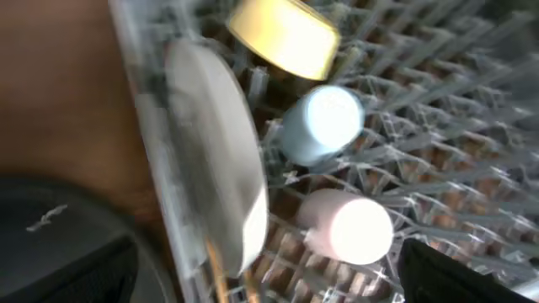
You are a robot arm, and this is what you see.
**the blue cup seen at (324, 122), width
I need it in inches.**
~2.4 in

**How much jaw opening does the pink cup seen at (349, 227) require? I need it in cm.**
~6.0 cm

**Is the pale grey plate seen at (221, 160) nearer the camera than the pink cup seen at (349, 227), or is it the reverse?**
The pale grey plate

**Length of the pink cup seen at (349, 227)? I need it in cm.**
~10.1 cm

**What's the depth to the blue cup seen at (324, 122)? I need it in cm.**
~24.5 cm

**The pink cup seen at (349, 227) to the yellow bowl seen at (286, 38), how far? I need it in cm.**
~17.8 cm

